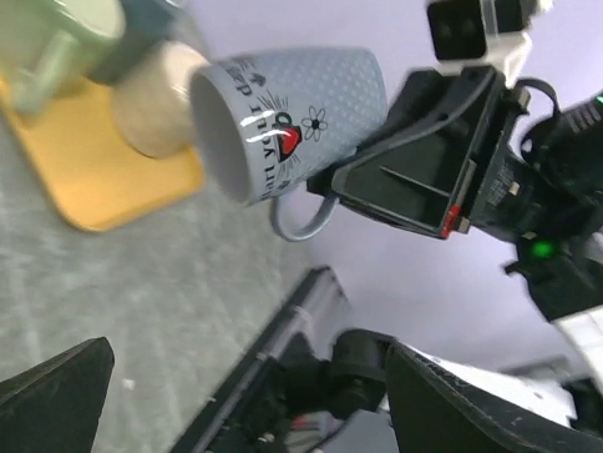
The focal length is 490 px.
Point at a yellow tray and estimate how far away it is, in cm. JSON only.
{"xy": [101, 185], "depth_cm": 45.5}
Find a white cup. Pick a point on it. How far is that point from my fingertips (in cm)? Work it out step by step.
Where the fingertips would meet: pixel (245, 352), depth ≈ 14.9 cm
White cup: pixel (151, 112), depth ≈ 47.1 cm
Forward = object depth − fingertip depth = 47.1 − 14.9 = 32.2 cm
Right of the fingertips ≈ -10.4 cm
Down from the fingertips ≈ -19.3 cm
Total distance = √(forward² + right² + down²) = √(32.2² + (-10.4)² + (-19.3)²) = 39.0 cm
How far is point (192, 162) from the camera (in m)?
0.579
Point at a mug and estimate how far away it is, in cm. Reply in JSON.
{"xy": [279, 115], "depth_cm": 21.1}
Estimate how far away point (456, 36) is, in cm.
31.1
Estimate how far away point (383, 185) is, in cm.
26.9
